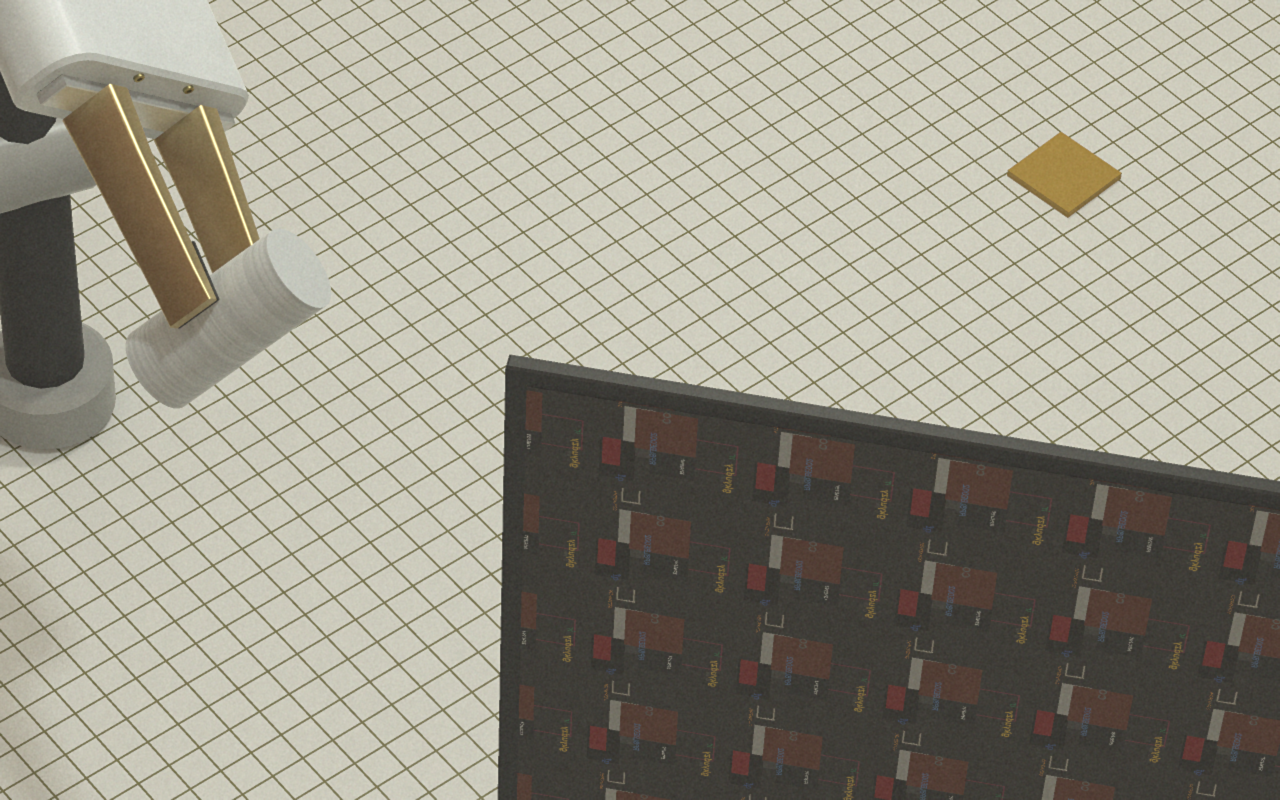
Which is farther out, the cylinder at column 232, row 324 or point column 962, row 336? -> Point column 962, row 336.
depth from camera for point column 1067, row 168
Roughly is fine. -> About 2.4 m.
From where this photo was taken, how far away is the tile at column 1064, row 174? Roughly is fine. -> About 2.4 m.
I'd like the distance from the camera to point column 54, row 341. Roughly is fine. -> About 2.2 m.
